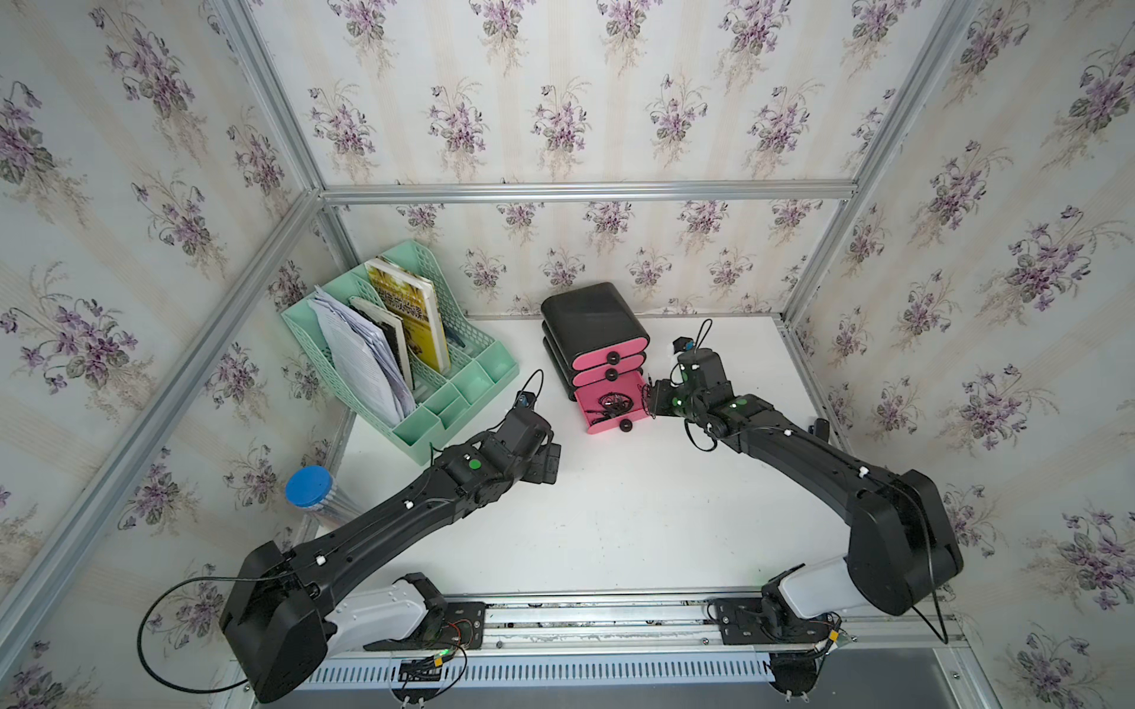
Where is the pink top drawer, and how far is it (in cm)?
(589, 361), 93.0 cm
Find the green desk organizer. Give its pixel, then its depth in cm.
(399, 343), 95.4 cm
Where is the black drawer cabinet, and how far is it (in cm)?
(577, 320), 99.7 cm
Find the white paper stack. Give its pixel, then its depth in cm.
(372, 372), 86.2 cm
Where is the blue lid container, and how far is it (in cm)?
(318, 494), 70.2 cm
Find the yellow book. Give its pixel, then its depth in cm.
(415, 298), 92.2 cm
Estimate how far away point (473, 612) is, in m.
0.757
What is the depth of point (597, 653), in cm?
72.9
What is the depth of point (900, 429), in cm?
88.8
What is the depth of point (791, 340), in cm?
123.2
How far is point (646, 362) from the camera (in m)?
1.028
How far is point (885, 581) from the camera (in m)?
0.437
